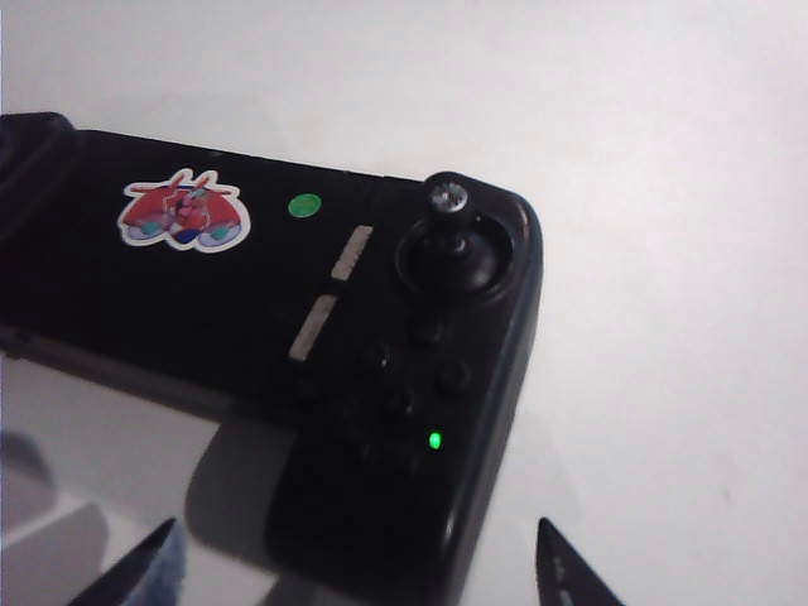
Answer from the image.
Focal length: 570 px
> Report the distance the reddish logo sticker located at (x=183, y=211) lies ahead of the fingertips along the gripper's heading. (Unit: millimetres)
103 mm
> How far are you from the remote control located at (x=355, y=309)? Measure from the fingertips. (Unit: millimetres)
56 mm
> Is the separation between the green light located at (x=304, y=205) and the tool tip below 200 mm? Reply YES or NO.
YES
